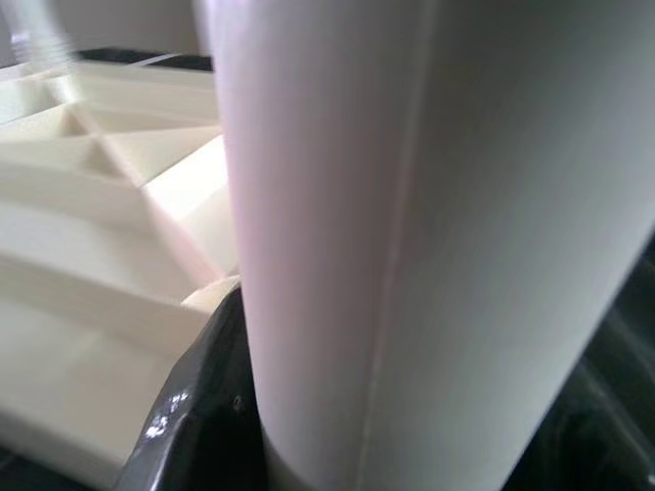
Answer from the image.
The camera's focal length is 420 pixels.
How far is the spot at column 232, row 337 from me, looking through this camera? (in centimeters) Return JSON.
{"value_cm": 6.5}
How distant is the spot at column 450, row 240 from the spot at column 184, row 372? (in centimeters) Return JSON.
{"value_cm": 4.2}
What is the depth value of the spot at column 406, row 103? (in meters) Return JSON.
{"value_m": 0.041}
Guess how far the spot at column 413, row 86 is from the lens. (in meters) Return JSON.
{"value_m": 0.040}
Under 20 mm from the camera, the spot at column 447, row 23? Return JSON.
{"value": false}
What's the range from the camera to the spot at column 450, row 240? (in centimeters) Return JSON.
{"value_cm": 4.6}
